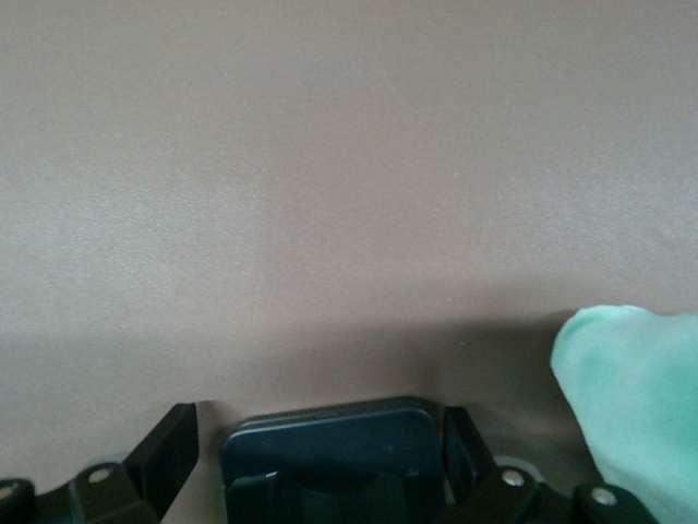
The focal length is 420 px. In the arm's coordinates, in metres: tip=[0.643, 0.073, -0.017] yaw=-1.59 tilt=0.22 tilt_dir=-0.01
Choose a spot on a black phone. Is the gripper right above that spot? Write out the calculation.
Black phone: pixel (328, 448)
Going straight down, the gripper lands at: (323, 417)
Offset right in the image ≈ 0.003 m
Offset up in the image ≈ -0.005 m
Image right, in the arm's axes = (cos(yaw), sin(yaw)) = (cos(-1.59), sin(-1.59)) = (-0.019, -1.000)
Image up, in the arm's axes = (-sin(yaw), cos(yaw)) = (1.000, -0.019)
Move = offset right × image right + offset up × image up = 0.003 × (-0.019, -1.000) + (-0.005) × (1.000, -0.019) = (-0.005, -0.003) m
New position = tip + move = (0.643, 0.073) + (-0.005, -0.003) = (0.638, 0.070) m
Length of the move = √((-0.005)² + (-0.003)²) = 0.006 m
Lined up (within 0.02 m)? 0.006 < 0.02, so yes
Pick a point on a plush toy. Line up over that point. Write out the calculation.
Plush toy: pixel (633, 394)
Going straight down, the gripper lands at: (323, 417)
Offset right in the image ≈ 0.084 m
Offset up in the image ≈ 0.019 m
Image right, in the arm's axes = (cos(yaw), sin(yaw)) = (cos(-1.59), sin(-1.59)) = (-0.019, -1.000)
Image up, in the arm's axes = (-sin(yaw), cos(yaw)) = (1.000, -0.019)
Move = offset right × image right + offset up × image up = 0.084 × (-0.019, -1.000) + 0.019 × (1.000, -0.019) = (0.017, -0.084) m
New position = tip + move = (0.643, 0.073) + (0.017, -0.084) = (0.660, -0.011) m
Length of the move = √(0.017² + (-0.084)²) = 0.086 m
Lined up before moving (within 0.02 m)? 0.086 ≥ 0.02, so no
